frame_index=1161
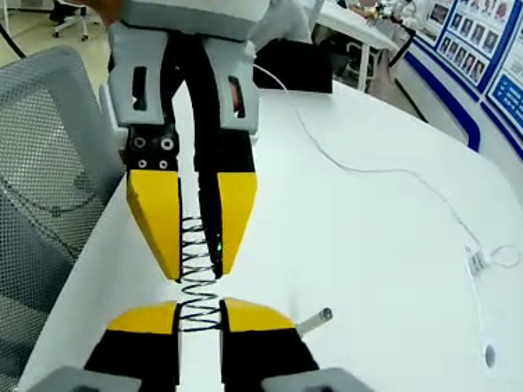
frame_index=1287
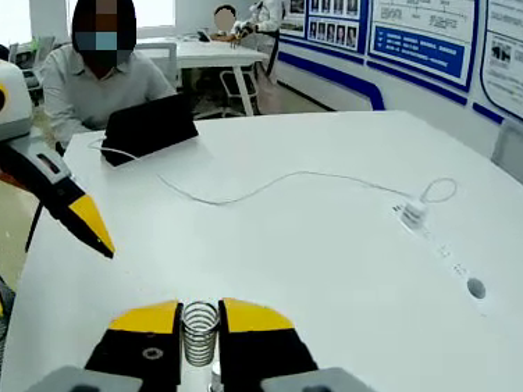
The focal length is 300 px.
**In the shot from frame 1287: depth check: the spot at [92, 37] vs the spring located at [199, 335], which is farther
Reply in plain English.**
The spot at [92, 37], I'd say.

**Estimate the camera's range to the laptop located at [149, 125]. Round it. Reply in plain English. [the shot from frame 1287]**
21 inches or so.

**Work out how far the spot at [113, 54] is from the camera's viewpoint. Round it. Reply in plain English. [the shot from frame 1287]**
It's about 30 inches away.

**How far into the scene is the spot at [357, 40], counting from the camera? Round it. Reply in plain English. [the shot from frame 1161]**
Estimated at 80 inches.

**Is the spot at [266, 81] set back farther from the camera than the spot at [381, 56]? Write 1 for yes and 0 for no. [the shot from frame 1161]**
0

